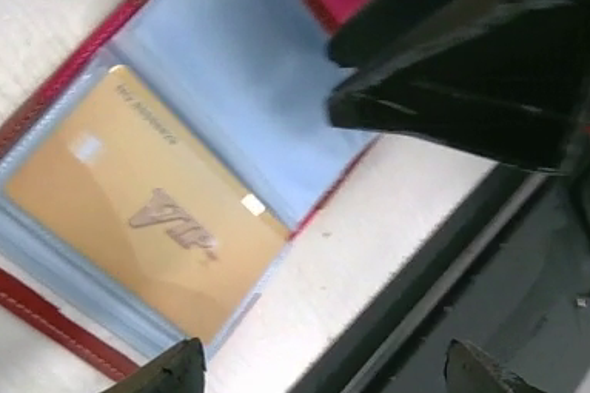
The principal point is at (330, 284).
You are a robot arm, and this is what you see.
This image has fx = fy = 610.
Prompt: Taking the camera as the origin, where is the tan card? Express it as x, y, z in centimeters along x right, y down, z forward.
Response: [-6.8, -3.3, 19.6]

